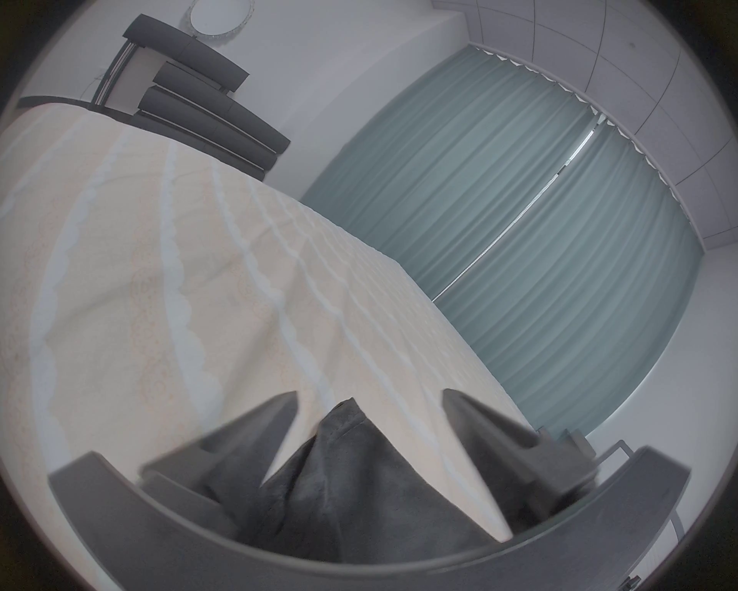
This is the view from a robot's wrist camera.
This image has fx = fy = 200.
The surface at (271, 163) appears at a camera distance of 145 centimetres.
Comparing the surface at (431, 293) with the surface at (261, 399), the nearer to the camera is the surface at (261, 399).
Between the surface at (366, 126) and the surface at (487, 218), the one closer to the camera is the surface at (487, 218).
